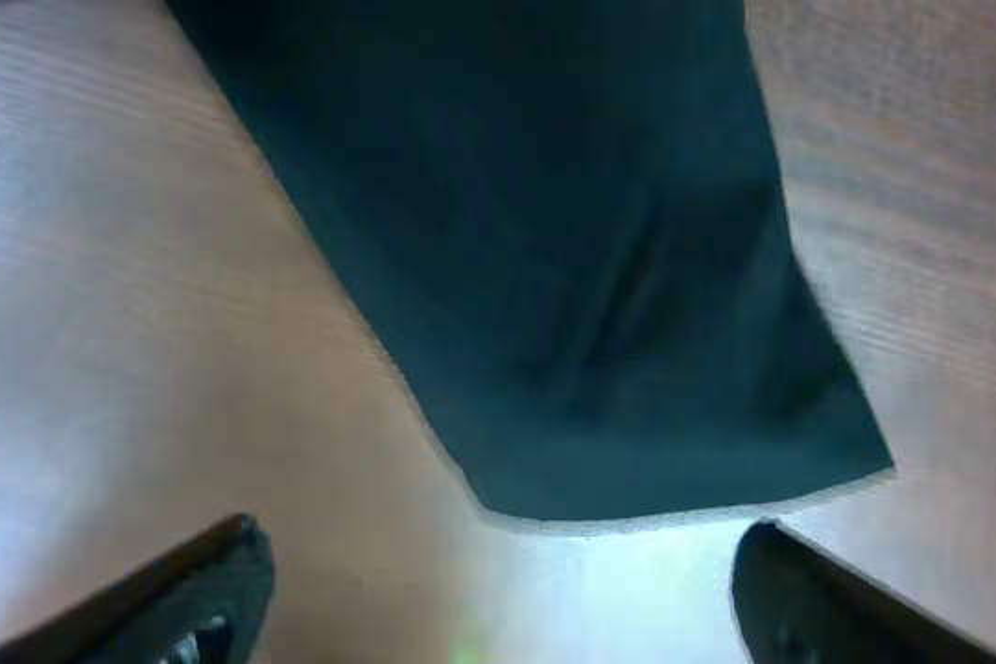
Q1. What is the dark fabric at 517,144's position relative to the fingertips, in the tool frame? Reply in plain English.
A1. The move is 0.003 m right, 0.053 m up and 0.073 m forward.

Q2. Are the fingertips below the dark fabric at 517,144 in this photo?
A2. Yes.

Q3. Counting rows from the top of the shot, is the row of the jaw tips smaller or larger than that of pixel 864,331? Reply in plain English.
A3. The row number is larger for the jaw tips.

